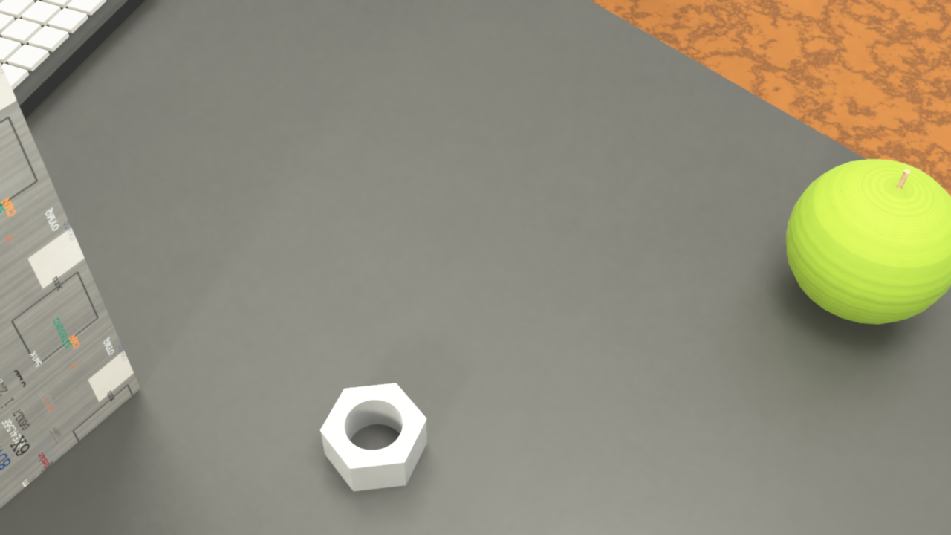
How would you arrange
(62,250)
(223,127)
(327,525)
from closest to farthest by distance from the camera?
(62,250) < (327,525) < (223,127)

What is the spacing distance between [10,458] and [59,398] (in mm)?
30

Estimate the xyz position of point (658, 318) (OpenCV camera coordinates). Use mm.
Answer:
(89, 25, 485)

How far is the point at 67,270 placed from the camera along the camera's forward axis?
378mm

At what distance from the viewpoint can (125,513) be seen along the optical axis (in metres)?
0.41

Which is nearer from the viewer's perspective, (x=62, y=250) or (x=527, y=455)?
(x=62, y=250)

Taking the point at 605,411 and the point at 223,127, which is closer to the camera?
the point at 605,411

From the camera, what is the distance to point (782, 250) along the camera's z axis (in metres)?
0.52

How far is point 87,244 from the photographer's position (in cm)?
50.7

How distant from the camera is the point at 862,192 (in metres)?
0.45

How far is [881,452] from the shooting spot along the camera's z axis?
44.0 cm

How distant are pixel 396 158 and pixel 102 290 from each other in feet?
0.55

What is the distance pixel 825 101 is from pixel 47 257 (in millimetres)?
1824

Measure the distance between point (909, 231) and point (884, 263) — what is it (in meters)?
0.02

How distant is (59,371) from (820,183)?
342mm

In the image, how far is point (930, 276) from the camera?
43.8cm

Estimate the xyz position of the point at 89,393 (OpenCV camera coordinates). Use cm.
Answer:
(-16.4, 5.3, 42.4)

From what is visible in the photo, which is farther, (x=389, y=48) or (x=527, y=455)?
(x=389, y=48)

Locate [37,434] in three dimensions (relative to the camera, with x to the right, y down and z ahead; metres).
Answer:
(-0.179, 0.068, 0.409)

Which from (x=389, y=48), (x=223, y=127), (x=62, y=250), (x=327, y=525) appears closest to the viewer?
(x=62, y=250)

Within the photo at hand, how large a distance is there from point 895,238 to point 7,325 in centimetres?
36.2

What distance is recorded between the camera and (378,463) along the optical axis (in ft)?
1.34

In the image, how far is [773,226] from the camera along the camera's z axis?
525 millimetres
